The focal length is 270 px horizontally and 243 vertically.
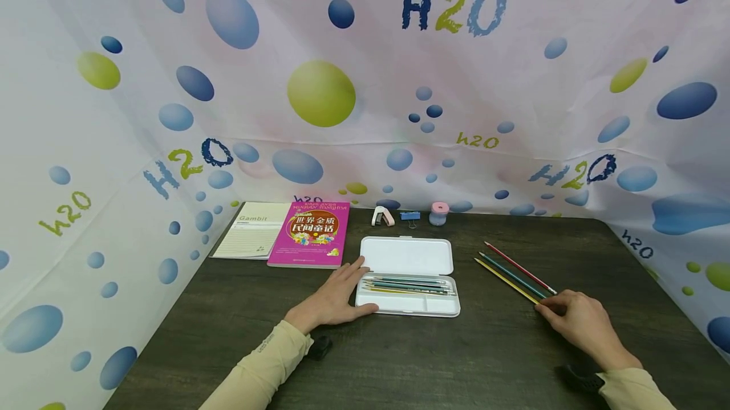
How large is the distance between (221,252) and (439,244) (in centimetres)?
50.8

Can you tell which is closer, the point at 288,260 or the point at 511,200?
the point at 288,260

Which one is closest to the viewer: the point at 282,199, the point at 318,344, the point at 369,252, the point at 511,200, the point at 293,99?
the point at 318,344

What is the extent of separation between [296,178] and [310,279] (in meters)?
0.281

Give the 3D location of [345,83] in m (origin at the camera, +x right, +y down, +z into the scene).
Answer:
(-0.036, -0.237, 0.474)

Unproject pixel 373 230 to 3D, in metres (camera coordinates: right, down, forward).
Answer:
(0.020, 0.075, 0.690)

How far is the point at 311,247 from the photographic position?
0.633 meters

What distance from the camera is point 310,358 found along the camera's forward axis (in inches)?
17.80

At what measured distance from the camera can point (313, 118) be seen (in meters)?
0.528

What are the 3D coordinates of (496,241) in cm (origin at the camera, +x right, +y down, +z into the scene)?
(32.3, 10.1, 66.4)

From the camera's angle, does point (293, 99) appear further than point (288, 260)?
No

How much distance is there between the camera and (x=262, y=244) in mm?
639

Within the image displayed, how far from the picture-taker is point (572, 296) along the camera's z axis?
1.510 ft

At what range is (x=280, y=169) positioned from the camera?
0.658 meters

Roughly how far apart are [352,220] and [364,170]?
16.5cm

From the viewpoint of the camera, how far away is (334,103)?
50.5 centimetres

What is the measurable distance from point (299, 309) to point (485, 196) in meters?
0.522

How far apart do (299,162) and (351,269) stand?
298mm

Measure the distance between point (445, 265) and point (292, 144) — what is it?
1.458ft

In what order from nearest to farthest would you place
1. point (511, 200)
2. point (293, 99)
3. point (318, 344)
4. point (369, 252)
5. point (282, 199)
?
1. point (318, 344)
2. point (293, 99)
3. point (369, 252)
4. point (511, 200)
5. point (282, 199)

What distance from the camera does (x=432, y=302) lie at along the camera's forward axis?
526 millimetres

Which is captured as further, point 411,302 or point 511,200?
point 511,200

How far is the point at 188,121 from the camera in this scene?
55.9 cm
